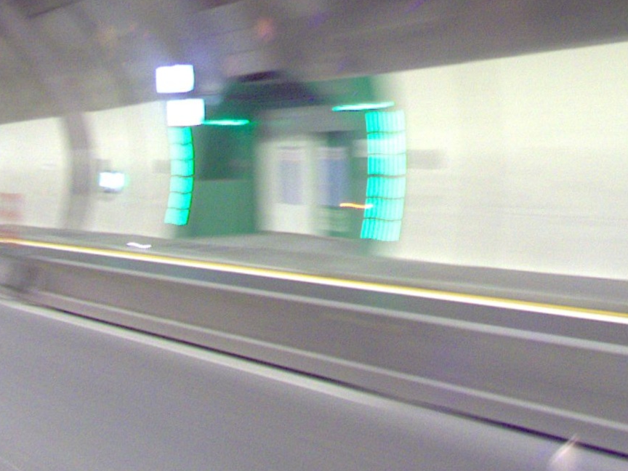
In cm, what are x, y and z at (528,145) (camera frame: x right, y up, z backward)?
(306, 123, -998)

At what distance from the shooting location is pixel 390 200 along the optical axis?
11.9 m

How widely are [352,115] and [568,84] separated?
17.6 feet

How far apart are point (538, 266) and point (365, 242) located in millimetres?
4378

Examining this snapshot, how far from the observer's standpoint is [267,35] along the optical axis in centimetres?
1305

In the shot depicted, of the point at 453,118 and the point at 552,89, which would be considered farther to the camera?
the point at 453,118

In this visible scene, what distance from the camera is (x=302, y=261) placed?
40.4 feet

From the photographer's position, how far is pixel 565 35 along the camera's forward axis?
916 cm

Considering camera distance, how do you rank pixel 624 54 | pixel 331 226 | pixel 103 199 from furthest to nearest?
pixel 103 199, pixel 331 226, pixel 624 54

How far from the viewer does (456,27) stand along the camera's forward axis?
1029 centimetres

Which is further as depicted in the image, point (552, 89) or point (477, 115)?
point (477, 115)

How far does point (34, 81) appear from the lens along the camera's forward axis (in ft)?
66.5

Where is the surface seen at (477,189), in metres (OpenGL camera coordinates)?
(2.47, 0.67, -10.70)

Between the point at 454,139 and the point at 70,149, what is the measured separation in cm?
1301

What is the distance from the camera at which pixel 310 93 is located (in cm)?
1440

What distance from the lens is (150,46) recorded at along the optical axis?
15.7 meters

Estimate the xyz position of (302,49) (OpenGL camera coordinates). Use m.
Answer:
(-0.20, 3.20, -12.69)

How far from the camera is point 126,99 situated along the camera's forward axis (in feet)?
57.8

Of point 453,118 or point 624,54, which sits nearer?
point 624,54

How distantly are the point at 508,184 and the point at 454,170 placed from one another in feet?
3.28

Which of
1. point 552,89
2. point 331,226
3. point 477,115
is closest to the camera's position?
point 552,89

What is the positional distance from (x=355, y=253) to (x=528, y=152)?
392 cm

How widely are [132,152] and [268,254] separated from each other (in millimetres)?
6316
